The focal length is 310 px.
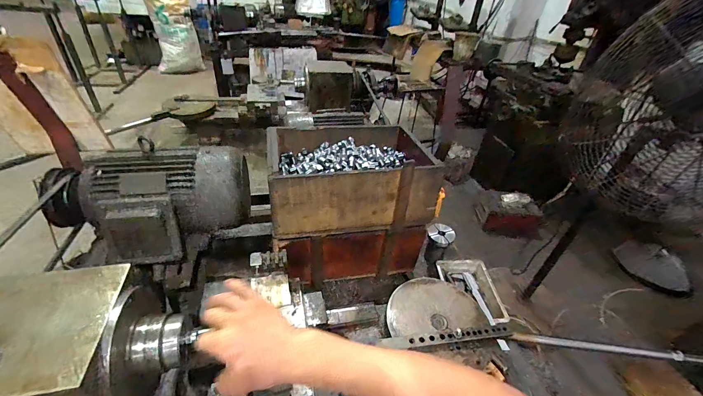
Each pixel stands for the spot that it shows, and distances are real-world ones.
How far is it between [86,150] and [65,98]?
14.8cm

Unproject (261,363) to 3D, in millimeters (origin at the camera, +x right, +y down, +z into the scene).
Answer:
(-88, 162, 300)

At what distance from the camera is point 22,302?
36.0 centimetres

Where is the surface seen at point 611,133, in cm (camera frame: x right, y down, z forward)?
(96.1, -23.7, 112.6)

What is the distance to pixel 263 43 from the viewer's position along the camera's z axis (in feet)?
8.477

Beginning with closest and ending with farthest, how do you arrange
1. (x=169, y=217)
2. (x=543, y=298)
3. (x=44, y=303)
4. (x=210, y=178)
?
(x=44, y=303) < (x=169, y=217) < (x=210, y=178) < (x=543, y=298)

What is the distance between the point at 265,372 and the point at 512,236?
2.130m

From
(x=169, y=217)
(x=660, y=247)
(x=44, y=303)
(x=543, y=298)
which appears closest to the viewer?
(x=44, y=303)

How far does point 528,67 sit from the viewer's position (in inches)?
83.98

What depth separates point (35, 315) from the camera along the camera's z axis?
1.143 ft

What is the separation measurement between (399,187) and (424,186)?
2.23 inches

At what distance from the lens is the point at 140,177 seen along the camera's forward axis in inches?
23.89

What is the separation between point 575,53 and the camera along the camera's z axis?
1.912 meters

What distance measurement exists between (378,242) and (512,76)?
2.128 metres

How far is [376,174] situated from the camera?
0.605 meters

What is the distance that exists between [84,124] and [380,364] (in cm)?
88.8

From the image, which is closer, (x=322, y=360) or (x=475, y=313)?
(x=322, y=360)

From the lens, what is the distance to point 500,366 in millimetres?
632

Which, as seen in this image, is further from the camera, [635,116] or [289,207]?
[635,116]

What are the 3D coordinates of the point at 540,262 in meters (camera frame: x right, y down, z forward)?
(0.979, 0.336, 1.577)

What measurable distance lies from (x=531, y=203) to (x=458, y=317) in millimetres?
1771

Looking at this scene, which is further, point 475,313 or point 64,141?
point 64,141

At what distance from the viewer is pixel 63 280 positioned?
390 mm
